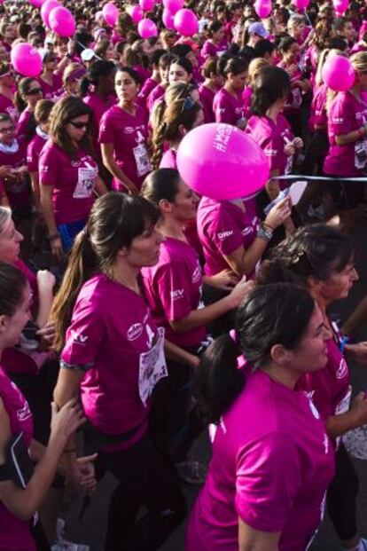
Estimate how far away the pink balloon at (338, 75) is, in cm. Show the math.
Edge pixels: (338, 54), (338, 92)
Actual size ≈ 29.9 cm
Apparent size = 92 − 54 = 38 px
Focal length ≈ 640 px
Distance = focal length × actual size / apparent size = 640 × 29.9 / 38 = 503.6 cm
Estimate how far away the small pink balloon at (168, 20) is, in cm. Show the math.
Edge pixels: (166, 9), (167, 29)
Actual size ≈ 32.3 cm
Apparent size = √((167 − 166)² + (29 − 9)²) = 20 px
Distance = focal length × actual size / apparent size = 640 × 32.3 / 20 = 1033.6 cm
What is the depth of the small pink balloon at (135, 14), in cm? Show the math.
Edge pixels: (131, 5), (140, 20)
Actual size ≈ 30.8 cm
Apparent size = √((140 − 131)² + (20 − 5)²) = 17 px
Distance = focal length × actual size / apparent size = 640 × 30.8 / 17 = 1159.5 cm
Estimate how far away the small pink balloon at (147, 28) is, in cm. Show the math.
Edge pixels: (146, 18), (146, 39)
Actual size ≈ 32.7 cm
Apparent size = 39 − 18 = 21 px
Distance = focal length × actual size / apparent size = 640 × 32.7 / 21 = 996.6 cm
